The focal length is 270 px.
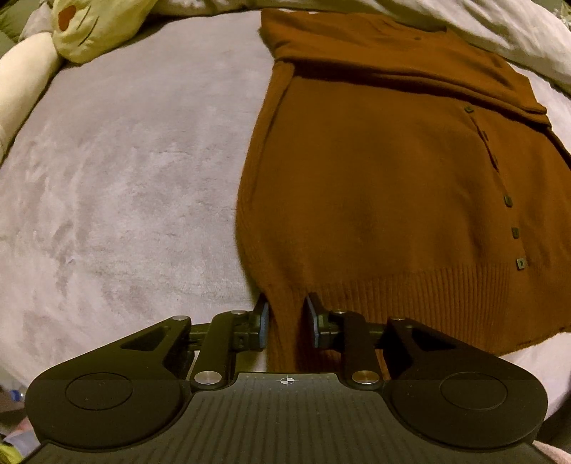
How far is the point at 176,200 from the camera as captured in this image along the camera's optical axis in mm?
191

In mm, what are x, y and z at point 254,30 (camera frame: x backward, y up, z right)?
(-317, 313, -48)

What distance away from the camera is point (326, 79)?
24.2 centimetres

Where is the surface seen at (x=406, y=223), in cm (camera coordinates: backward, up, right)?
(-17.6, 0.9, 8.5)

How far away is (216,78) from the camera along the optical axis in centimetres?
26.1

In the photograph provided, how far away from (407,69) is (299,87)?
126 millimetres

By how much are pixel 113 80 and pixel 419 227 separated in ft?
1.393

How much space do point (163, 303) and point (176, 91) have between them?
0.231m

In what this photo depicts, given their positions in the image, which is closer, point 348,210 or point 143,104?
point 348,210

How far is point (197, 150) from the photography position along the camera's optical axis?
213mm

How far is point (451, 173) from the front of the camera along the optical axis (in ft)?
0.624

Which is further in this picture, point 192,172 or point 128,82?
point 128,82

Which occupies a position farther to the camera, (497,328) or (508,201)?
(508,201)

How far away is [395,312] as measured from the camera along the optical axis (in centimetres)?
15.6

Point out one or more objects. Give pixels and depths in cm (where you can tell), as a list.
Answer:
- pale plush bed cover [125,186]: 19.8 cm
- rumpled blanket [481,32]

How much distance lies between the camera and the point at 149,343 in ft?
0.263

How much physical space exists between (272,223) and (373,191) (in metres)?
0.076

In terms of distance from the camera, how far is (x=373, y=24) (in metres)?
0.314
